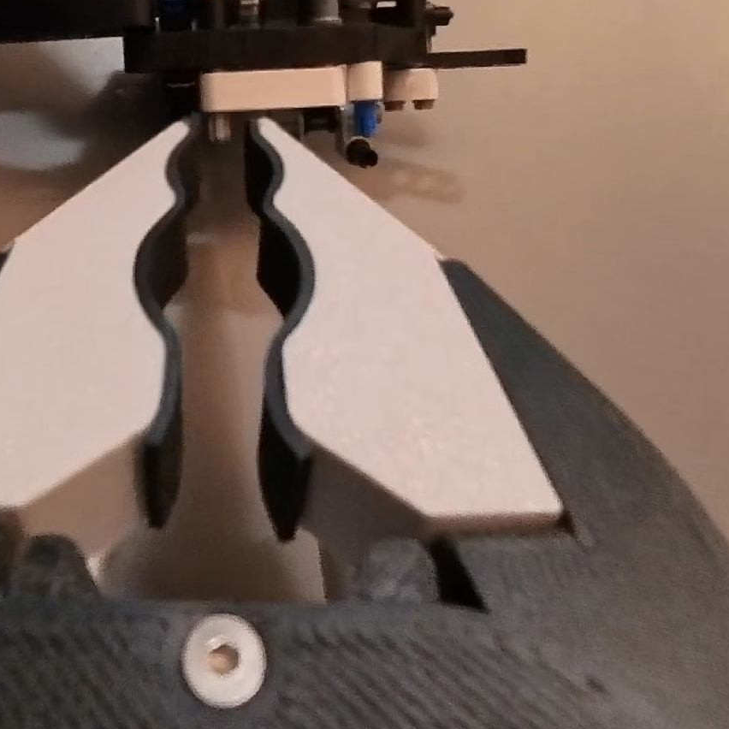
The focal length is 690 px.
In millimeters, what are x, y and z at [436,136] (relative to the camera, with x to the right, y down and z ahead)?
(21, -70, 204)

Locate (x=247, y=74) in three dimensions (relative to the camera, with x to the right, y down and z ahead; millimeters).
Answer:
(-24, -59, 129)

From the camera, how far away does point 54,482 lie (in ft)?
0.22

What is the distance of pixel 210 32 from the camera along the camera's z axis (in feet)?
0.40

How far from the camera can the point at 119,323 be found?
0.08 m

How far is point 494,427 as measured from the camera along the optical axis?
0.261ft

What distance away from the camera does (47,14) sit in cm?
11.4

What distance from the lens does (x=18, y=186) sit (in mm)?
149

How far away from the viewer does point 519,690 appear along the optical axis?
0.194 feet

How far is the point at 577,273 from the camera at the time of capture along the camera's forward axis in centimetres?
21.3

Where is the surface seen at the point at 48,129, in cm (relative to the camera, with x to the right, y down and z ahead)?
(-8.0, -5.9, 15.4)

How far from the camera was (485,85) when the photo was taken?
0.21 m
